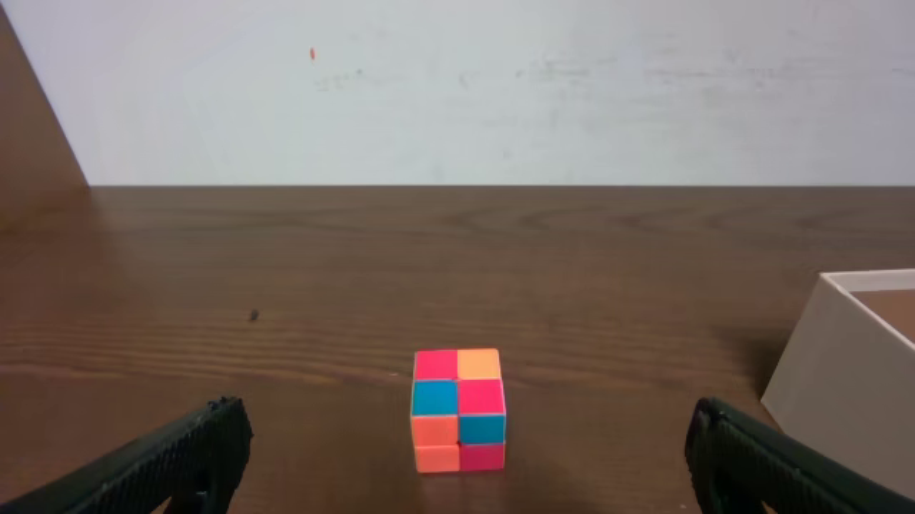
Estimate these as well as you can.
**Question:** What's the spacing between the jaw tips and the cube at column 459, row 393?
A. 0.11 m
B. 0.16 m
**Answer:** B. 0.16 m

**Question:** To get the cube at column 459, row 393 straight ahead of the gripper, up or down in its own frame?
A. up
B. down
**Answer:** B. down

